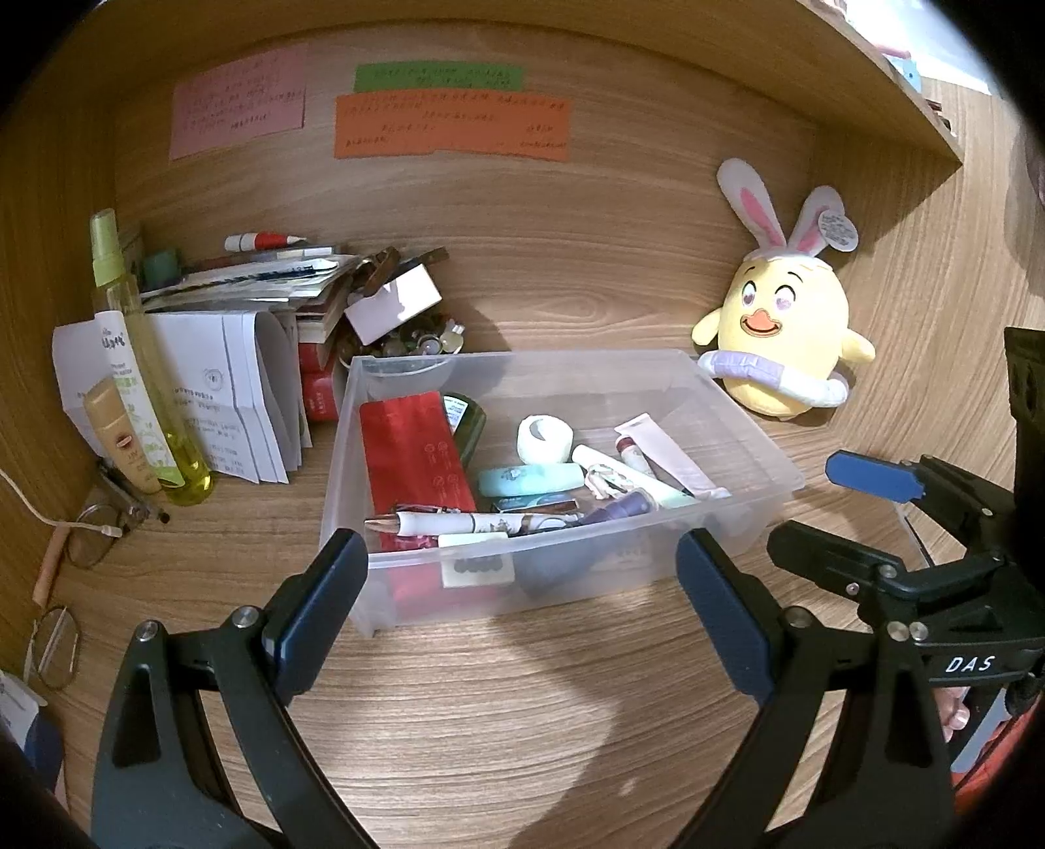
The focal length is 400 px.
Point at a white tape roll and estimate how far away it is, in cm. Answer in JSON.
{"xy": [546, 437], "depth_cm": 30.2}
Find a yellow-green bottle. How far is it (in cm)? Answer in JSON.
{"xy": [197, 479], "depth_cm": 22.6}
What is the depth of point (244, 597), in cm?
18.1
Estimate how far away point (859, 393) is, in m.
0.330
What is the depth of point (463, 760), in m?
0.134
